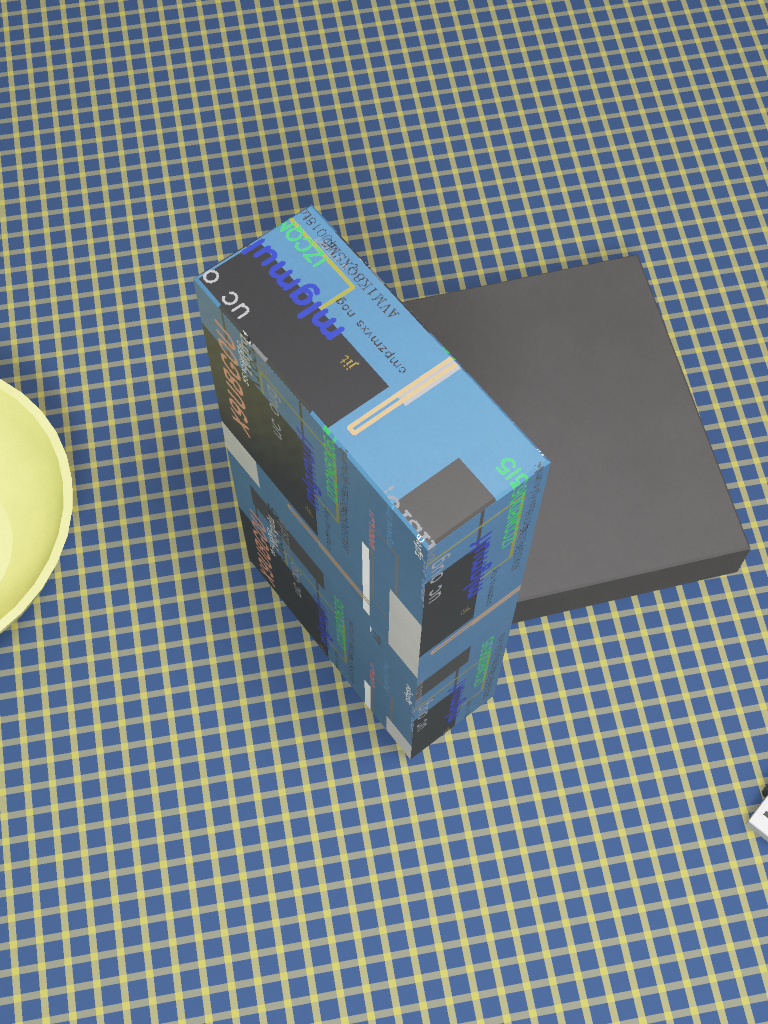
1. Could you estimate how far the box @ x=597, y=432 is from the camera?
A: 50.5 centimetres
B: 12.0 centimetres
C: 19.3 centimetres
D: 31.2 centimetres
A
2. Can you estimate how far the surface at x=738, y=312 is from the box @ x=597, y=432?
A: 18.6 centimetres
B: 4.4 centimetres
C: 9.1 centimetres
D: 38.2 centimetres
C
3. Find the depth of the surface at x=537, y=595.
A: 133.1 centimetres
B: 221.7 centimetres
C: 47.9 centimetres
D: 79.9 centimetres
C
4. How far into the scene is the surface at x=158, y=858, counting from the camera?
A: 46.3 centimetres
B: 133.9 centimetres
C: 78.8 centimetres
A
